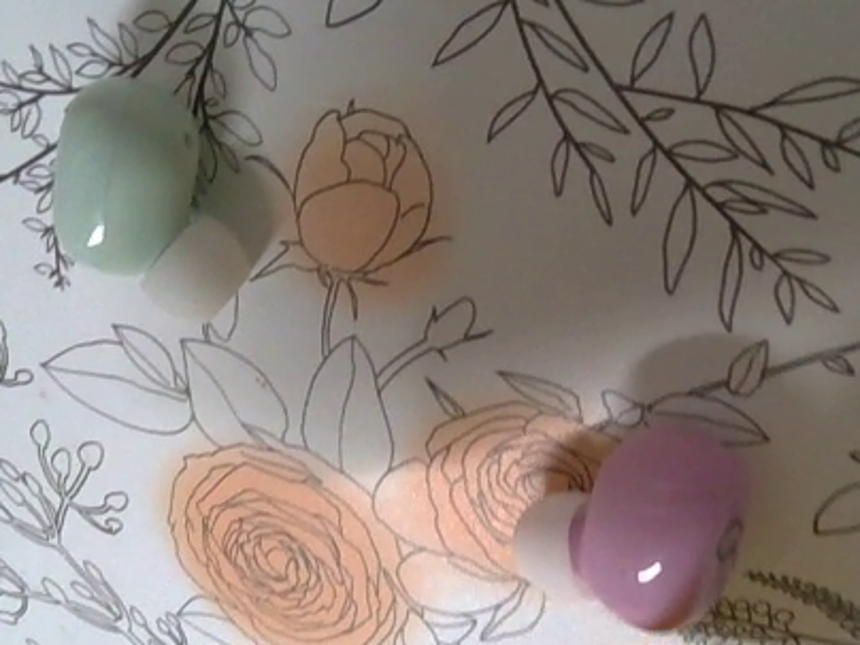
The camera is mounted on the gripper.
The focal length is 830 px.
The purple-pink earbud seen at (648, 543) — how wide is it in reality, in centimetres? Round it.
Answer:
about 2 cm
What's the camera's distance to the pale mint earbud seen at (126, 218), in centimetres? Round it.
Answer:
about 9 cm
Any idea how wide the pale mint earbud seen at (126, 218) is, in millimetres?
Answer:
about 15 mm
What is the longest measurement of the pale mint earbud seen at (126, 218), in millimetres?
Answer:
about 25 mm
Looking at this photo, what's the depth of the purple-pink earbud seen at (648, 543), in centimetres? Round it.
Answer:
about 8 cm
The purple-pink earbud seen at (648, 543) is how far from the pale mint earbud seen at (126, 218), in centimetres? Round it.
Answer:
about 6 cm
